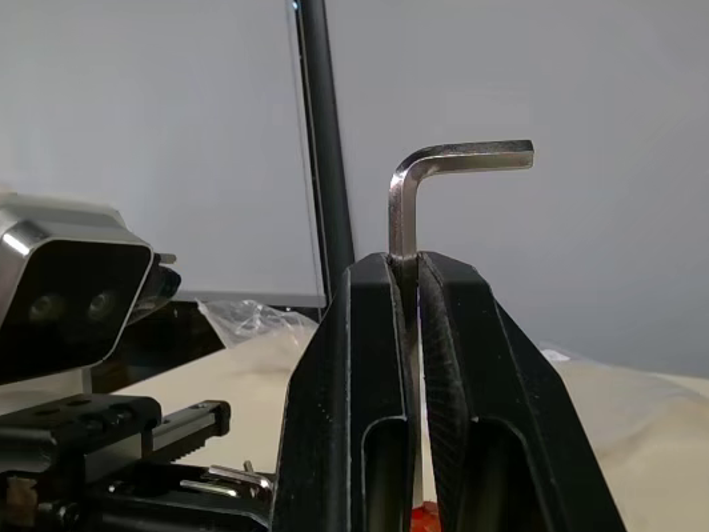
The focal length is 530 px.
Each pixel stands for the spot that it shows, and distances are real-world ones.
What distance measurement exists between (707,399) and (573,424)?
48.0 centimetres

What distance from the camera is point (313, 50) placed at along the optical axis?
85.5cm

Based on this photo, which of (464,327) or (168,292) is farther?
(168,292)

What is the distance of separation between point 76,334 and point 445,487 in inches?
3.90

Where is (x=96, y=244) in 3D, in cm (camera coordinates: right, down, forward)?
(-5.9, -0.5, 11.9)

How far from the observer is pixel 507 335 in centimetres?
7.0

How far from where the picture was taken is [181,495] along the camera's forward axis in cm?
11.8

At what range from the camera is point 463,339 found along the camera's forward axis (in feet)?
0.23

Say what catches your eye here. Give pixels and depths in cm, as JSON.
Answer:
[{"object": "loose hex key", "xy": [412, 200], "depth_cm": 9.2}]

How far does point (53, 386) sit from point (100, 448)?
0.03m

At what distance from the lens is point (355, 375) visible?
0.07 m

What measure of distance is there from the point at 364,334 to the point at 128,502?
0.08 meters

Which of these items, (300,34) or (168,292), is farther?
(300,34)

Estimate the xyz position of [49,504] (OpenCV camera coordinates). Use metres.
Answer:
(-0.064, 0.050, 0.110)

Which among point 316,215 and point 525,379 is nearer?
point 525,379

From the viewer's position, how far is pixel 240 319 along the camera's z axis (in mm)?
597

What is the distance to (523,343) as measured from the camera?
0.229 ft

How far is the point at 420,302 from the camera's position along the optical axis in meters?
0.09
